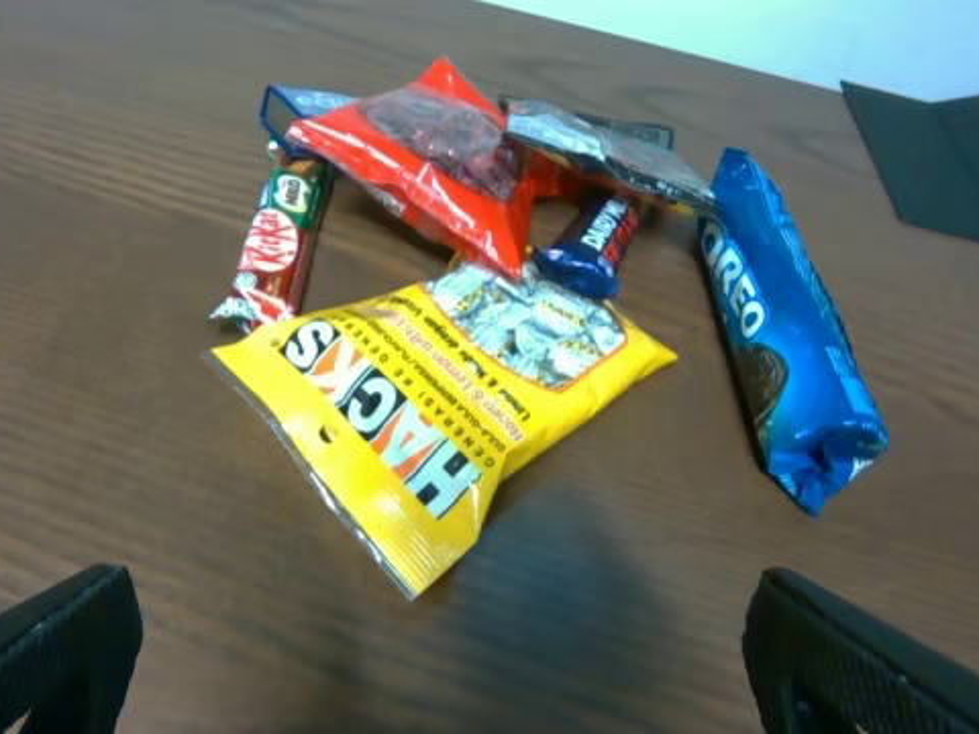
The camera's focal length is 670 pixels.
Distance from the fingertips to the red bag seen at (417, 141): 23.4cm.
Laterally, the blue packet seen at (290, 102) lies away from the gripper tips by 7.1cm to the left.
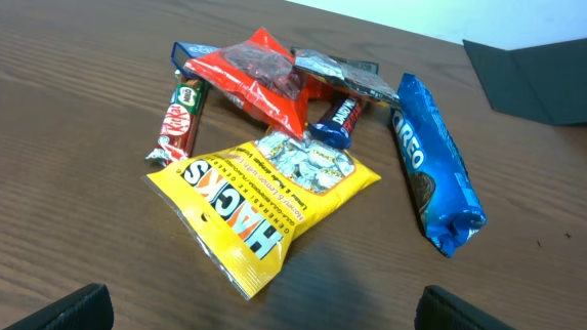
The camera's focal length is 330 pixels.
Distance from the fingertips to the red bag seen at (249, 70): 23.3cm.
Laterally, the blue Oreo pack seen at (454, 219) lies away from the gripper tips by 14.6cm to the right.
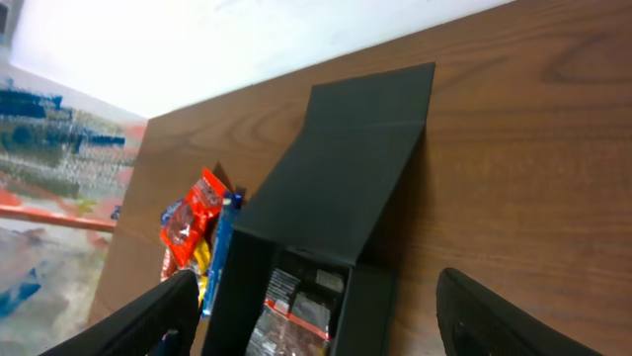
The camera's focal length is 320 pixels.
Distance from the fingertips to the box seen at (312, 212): 25.8cm.
